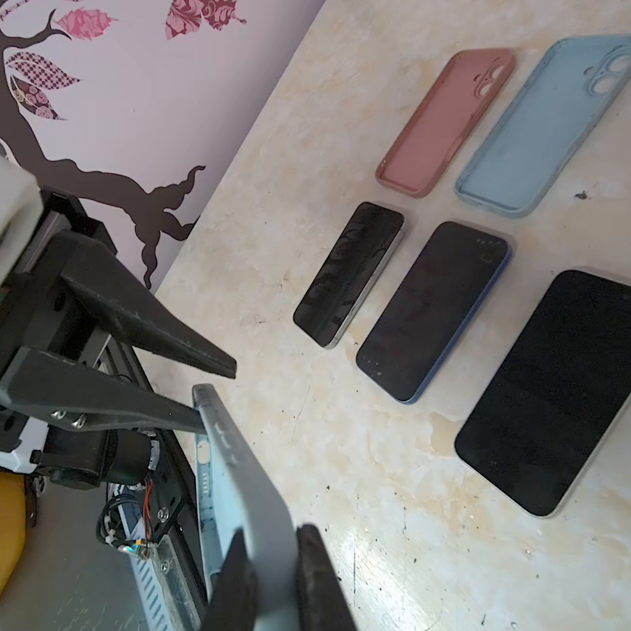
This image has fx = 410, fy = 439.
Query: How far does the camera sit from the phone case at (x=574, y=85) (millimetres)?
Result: 340 millimetres
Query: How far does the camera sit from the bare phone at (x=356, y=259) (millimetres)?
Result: 426 millimetres
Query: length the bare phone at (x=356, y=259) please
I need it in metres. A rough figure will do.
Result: 0.15 metres
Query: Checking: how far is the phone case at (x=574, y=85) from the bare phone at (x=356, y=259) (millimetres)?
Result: 222 millimetres
